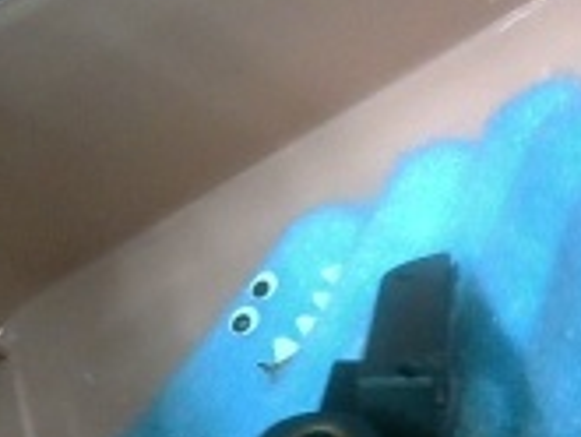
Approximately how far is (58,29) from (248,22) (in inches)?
1.66

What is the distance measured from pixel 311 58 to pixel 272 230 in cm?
4.7

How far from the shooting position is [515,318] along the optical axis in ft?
0.277

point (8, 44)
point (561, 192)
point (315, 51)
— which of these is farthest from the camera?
point (315, 51)

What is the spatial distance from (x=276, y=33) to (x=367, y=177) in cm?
4.4

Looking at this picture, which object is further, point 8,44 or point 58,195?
point 58,195

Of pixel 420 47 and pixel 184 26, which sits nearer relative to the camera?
pixel 184 26

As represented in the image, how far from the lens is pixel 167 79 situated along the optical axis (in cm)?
19.9

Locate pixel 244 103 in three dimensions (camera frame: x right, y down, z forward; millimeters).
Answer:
(-11, -30, 212)

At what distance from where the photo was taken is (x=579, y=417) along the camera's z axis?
75 millimetres

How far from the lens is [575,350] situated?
0.077 m

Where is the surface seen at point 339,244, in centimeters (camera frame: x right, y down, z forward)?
(0.8, 0.4, 12.4)

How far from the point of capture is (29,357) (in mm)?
223

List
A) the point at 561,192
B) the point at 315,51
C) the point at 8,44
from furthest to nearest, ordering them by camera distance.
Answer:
the point at 315,51, the point at 8,44, the point at 561,192

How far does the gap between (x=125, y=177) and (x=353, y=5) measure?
0.075 m

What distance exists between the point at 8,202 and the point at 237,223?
56 mm

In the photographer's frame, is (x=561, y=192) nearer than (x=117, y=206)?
Yes

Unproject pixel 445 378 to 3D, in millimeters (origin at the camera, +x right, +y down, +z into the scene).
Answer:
(15, 16, 73)

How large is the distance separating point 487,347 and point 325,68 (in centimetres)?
13.9

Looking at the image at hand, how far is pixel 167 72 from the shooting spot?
0.198 meters

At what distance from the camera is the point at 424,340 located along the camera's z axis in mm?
78

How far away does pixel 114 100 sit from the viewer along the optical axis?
0.198 meters

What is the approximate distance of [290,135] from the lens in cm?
22.5
